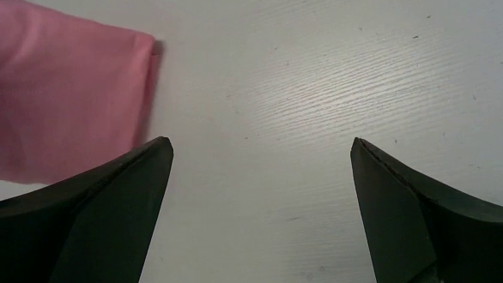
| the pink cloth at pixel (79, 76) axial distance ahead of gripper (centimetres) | 19.4 |
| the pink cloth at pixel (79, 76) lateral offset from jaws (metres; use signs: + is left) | +0.224 |
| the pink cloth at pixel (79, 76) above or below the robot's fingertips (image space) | above |
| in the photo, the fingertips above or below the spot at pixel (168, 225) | above |
